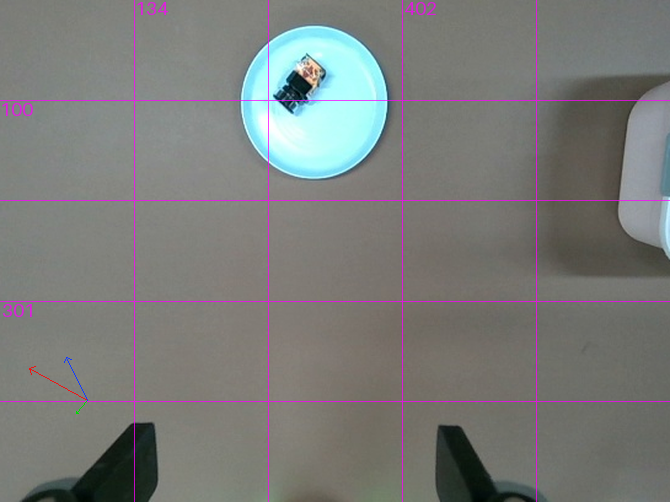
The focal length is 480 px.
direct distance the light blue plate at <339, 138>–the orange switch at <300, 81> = 8.6 centimeters
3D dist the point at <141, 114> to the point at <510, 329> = 58.3 centimeters
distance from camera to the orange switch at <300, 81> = 59.6 centimeters
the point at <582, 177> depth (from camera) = 63.4 centimeters
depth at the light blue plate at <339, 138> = 62.9 centimeters
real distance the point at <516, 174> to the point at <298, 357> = 39.1 centimeters
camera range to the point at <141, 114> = 63.6 centimeters
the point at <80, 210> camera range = 65.6 centimeters
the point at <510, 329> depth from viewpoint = 66.7 centimeters
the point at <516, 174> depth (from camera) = 63.6 centimeters
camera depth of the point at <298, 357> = 68.1 centimeters
